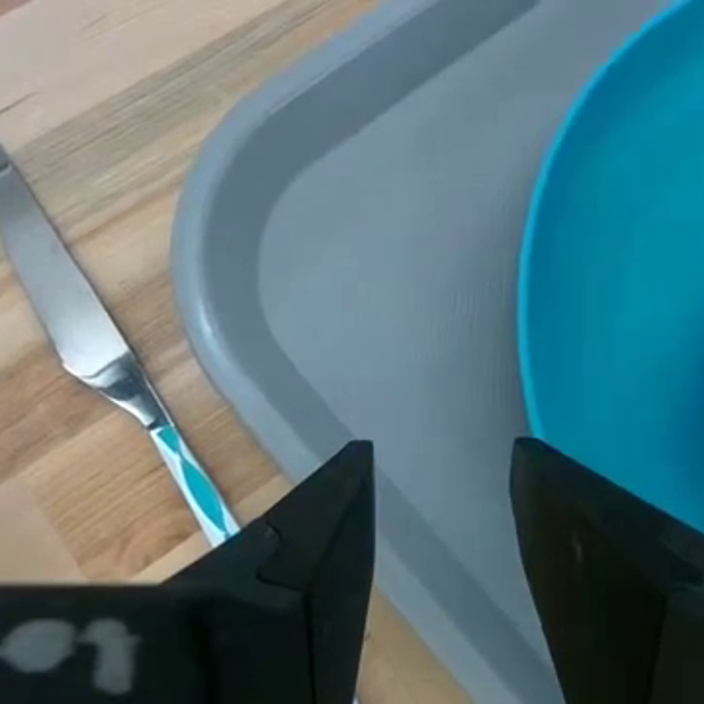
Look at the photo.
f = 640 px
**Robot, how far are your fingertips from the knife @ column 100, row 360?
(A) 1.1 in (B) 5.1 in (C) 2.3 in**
(B)

